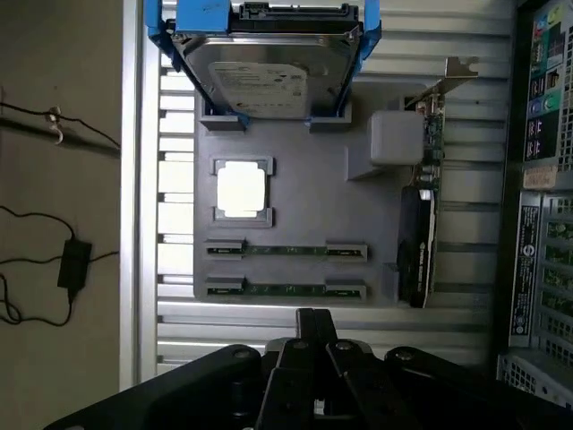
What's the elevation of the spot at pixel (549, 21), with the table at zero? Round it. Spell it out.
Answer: Four centimetres.
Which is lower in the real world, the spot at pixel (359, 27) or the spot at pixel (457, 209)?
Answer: The spot at pixel (457, 209).
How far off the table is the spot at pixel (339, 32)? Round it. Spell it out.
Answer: Sixteen centimetres.
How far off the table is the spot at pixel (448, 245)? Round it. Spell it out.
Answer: Zero centimetres.
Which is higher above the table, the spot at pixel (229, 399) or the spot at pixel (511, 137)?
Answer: The spot at pixel (229, 399).
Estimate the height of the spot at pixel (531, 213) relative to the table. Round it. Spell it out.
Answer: Two centimetres.
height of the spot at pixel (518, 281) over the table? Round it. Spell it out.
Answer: Two centimetres.
